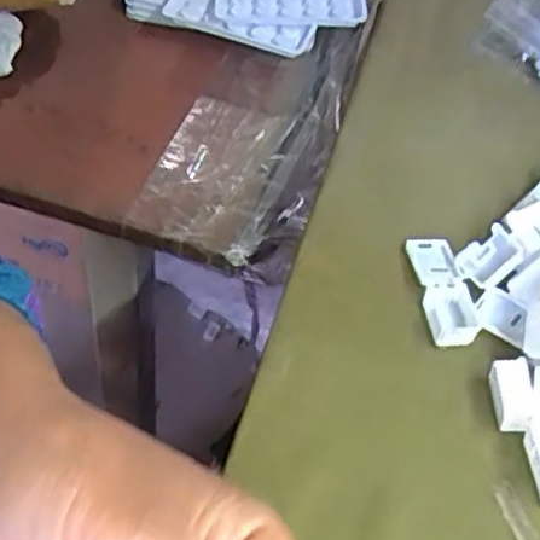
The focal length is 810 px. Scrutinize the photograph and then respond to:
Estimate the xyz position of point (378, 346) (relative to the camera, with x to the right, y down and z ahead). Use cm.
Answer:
(4.6, 3.2, 35.1)

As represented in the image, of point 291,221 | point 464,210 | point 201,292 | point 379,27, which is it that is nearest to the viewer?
point 464,210

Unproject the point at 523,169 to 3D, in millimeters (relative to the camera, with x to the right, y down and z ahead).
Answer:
(127, -50, 410)

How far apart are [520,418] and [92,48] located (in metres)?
0.359

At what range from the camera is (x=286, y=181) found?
17.84 inches

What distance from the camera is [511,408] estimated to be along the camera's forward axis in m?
0.326

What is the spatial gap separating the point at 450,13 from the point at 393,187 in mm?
142

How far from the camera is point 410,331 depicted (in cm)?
35.5

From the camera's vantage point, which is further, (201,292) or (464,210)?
(201,292)

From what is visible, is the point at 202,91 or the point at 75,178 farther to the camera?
the point at 202,91

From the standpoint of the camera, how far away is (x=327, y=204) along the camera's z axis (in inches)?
16.10

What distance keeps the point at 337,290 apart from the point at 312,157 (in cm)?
12.2

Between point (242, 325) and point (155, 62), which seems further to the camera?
point (242, 325)

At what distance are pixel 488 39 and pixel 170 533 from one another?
339mm

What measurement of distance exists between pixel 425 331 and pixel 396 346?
0.014 metres

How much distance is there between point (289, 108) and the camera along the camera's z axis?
1.587 feet

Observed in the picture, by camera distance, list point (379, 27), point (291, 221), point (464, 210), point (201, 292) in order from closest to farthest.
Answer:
point (464, 210), point (291, 221), point (379, 27), point (201, 292)

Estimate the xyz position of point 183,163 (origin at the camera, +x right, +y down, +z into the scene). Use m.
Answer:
(-0.049, -0.060, 0.447)

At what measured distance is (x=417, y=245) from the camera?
1.229 ft

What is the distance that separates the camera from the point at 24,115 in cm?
46.7

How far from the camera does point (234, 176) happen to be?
45.2 centimetres

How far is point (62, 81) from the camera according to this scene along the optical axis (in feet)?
1.608

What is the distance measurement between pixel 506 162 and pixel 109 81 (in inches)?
9.69
